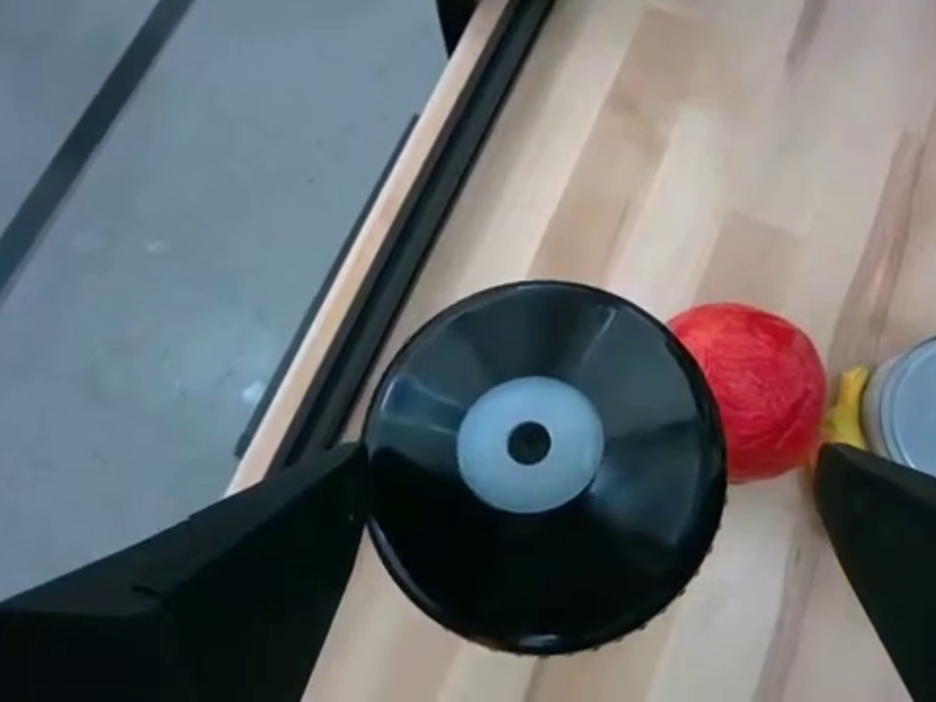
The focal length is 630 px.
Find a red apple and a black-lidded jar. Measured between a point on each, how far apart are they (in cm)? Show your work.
Red apple: at (757, 387), depth ≈ 24.5 cm
Black-lidded jar: at (545, 465), depth ≈ 10.5 cm
Difference in the image plane ≈ 8.4 cm
Depth difference = 24.5 − 10.5 = 14.0 cm
Total distance = √(difference in the image plane² + depth difference²) = √(8.4² + 14.0²) = 16.3 cm
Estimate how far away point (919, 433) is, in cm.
28.4
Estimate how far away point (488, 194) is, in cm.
35.4
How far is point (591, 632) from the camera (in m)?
0.102
